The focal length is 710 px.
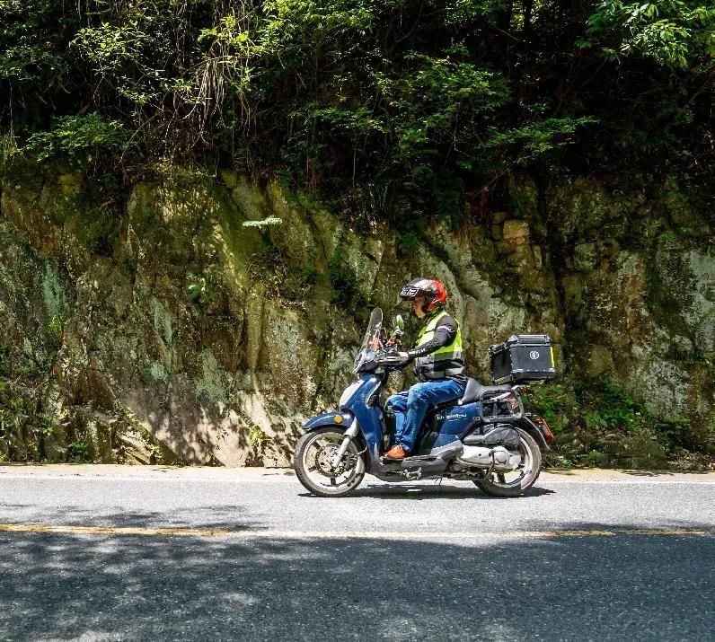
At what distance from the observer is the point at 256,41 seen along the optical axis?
35.7ft

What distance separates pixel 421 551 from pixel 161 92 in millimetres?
9124

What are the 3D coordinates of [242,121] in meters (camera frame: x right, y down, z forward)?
(-1.82, -3.16, 11.20)

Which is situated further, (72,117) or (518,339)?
(72,117)

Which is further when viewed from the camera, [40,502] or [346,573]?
[40,502]

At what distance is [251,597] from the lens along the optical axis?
380cm

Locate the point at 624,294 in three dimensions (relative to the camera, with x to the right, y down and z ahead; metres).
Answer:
(4.20, -0.41, 11.11)

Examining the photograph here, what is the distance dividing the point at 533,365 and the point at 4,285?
26.7 feet

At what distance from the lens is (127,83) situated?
11250mm

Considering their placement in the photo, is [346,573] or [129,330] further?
[129,330]

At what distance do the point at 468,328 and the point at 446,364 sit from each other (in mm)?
3685

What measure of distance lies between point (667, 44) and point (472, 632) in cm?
811

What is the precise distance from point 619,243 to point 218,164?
6.59 metres

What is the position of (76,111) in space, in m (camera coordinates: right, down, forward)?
(-4.69, -3.50, 11.80)

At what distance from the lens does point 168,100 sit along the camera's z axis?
11.8 m

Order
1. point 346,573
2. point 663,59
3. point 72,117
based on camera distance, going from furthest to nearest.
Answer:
point 72,117 > point 663,59 > point 346,573

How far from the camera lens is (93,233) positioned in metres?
11.1

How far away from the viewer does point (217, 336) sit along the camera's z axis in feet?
34.1

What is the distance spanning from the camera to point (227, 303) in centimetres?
1051

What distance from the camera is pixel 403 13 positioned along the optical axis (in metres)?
10.9

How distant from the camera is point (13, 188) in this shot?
11.2 meters

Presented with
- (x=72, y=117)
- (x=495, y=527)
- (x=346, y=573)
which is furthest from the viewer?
(x=72, y=117)

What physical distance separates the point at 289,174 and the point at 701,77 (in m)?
6.58
